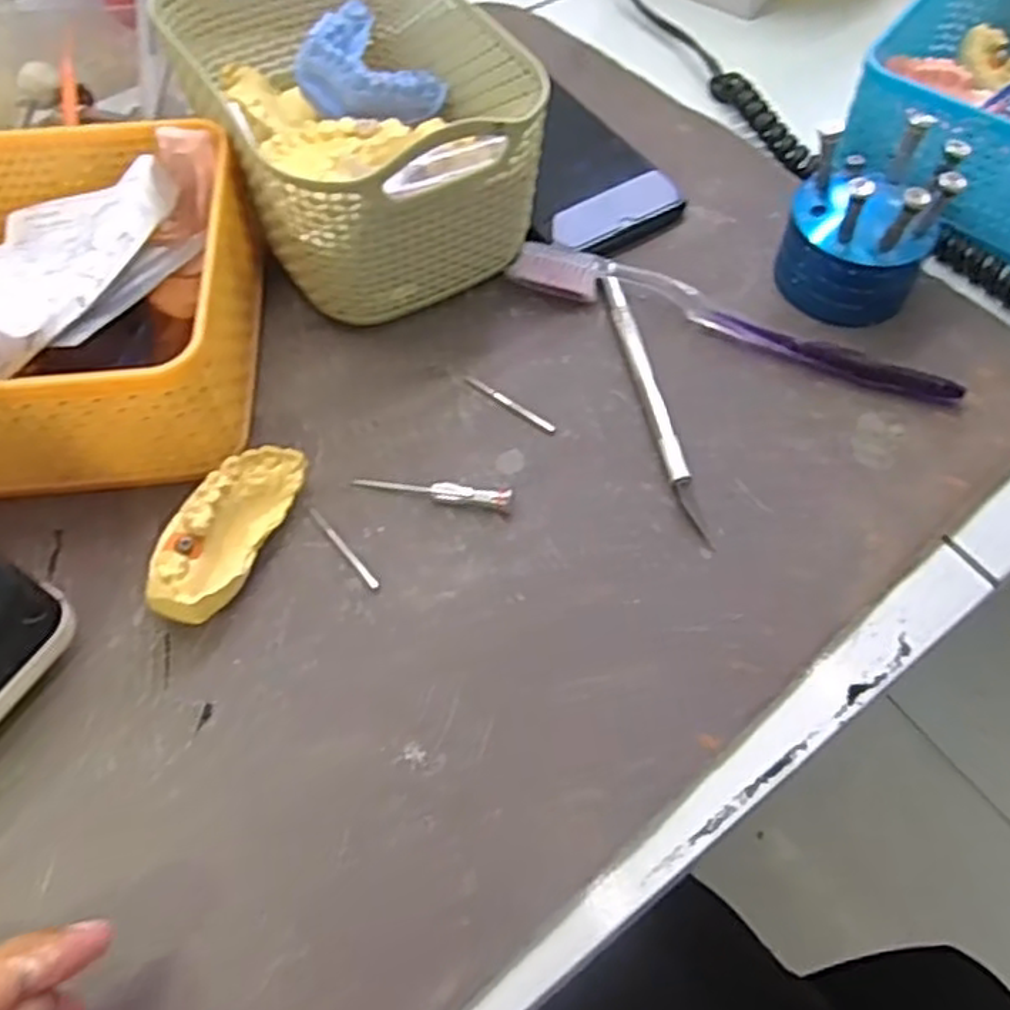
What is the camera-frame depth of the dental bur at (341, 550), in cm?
30.3
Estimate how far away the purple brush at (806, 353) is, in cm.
36.1
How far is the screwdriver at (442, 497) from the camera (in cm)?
31.4
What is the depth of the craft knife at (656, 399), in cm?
34.2
